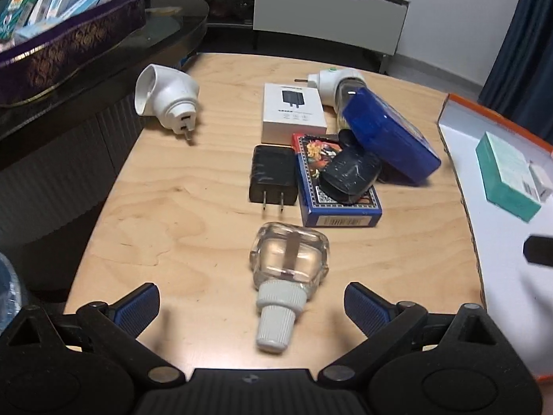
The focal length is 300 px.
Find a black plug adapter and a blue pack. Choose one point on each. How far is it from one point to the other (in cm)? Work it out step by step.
Black plug adapter: at (272, 177), depth ≈ 21.5 cm
Blue pack: at (383, 132), depth ≈ 20.5 cm
Offset across the image ≈ 9.2 cm
Depth offset = 21.5 − 20.5 = 1.0 cm
Straight-line distance = √(offset across the image² + depth offset²) = √(9.2² + 1.0²) = 9.3 cm
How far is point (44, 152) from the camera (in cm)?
28.0
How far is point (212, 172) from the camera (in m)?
0.244
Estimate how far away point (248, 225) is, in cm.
21.4
